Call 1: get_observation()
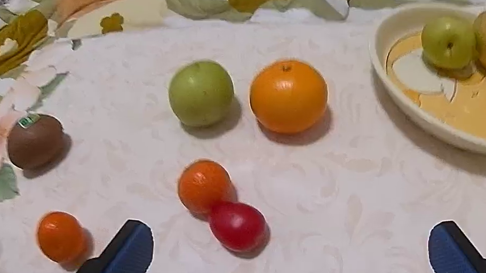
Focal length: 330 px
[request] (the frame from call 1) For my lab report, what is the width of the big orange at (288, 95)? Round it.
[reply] 0.06 metres.
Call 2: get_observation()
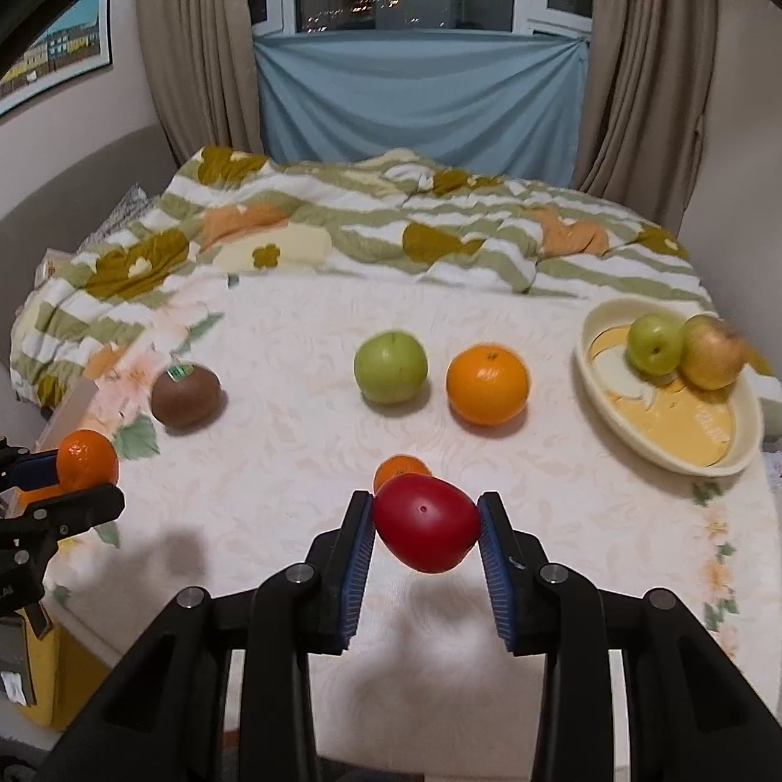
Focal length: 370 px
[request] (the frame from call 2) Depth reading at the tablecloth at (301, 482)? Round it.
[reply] 0.24 metres.
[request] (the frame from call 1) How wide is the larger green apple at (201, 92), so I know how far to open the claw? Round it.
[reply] 0.05 metres.
